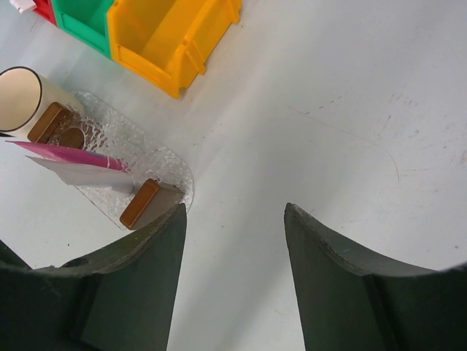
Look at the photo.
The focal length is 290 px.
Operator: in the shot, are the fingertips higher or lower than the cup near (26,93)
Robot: In the shot, the fingertips appear lower than the cup near (26,93).
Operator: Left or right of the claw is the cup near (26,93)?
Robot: That's left.
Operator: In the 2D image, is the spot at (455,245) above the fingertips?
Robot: No.
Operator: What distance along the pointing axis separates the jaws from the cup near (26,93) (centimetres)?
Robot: The cup near (26,93) is 25.4 cm ahead.
